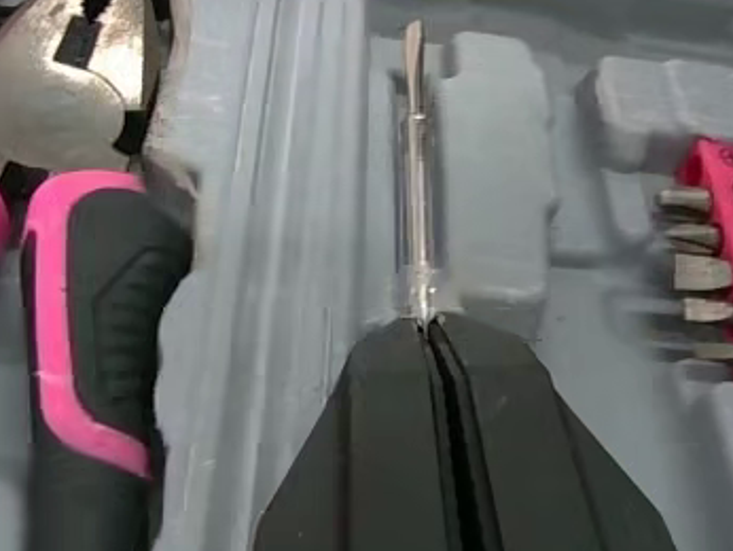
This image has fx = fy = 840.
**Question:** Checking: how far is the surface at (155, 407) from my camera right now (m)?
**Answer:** around 0.100 m

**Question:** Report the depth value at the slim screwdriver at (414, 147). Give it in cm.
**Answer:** around 13.0 cm

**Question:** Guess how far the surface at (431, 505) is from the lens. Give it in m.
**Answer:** around 0.063 m

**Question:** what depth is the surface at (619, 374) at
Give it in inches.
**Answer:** around 4.9 in

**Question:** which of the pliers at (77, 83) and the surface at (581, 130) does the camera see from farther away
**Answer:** the surface at (581, 130)

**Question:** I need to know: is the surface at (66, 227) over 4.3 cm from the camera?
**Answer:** yes

